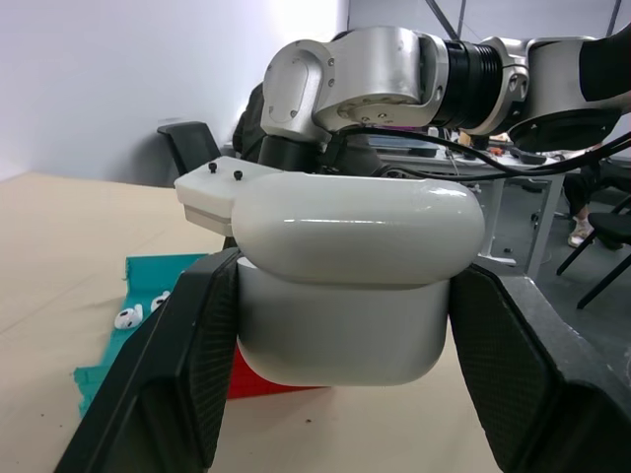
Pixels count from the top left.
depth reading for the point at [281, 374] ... 8.8 cm
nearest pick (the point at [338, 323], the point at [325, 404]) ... the point at [338, 323]
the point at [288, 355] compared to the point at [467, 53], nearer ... the point at [288, 355]
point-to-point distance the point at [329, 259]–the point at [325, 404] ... 20.2 cm
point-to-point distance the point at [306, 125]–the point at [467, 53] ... 11.6 cm
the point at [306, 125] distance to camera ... 24.6 cm
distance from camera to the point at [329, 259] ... 7.5 cm
